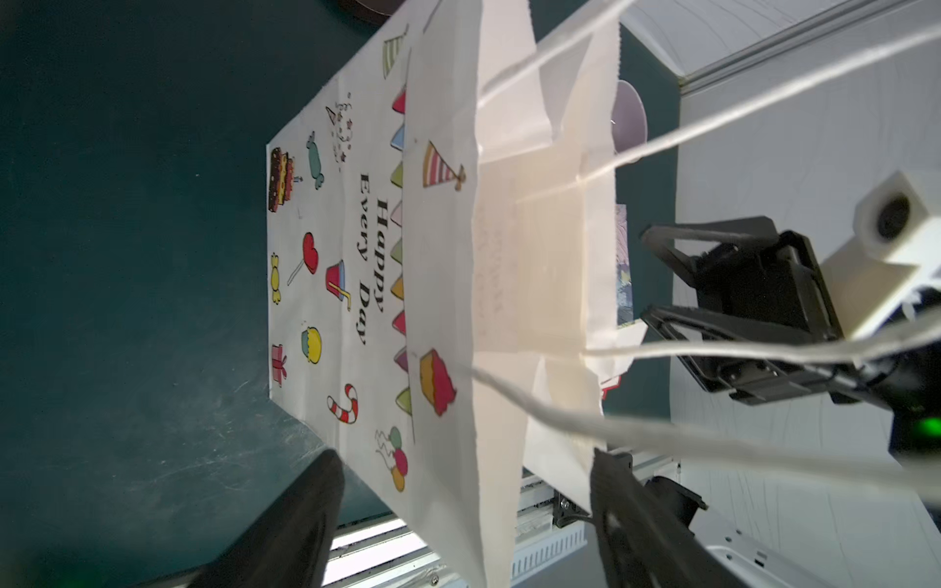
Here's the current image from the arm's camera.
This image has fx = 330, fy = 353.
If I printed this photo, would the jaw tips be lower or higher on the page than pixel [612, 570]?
higher
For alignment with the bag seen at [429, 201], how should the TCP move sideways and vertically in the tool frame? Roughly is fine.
1 cm left, then 6 cm up
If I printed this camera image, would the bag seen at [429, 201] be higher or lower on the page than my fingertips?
higher
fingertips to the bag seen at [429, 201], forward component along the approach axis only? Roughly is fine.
5 cm
